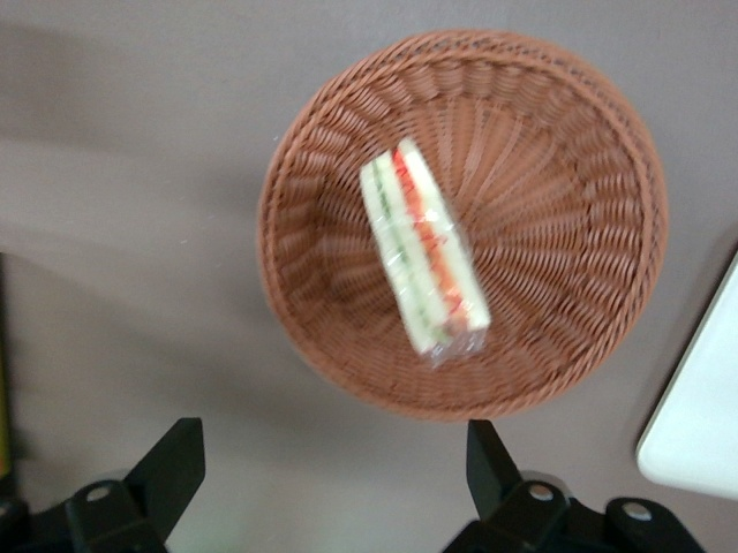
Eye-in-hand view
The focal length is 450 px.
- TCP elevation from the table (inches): 9.3
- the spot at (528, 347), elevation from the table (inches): 0.8
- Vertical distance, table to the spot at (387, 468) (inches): 0.0
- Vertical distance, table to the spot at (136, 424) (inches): 0.0
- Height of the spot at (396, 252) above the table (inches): 3.5
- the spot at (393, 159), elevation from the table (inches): 1.3
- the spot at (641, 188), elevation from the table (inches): 2.3
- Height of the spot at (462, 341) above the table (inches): 5.0
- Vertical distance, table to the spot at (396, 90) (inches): 1.3
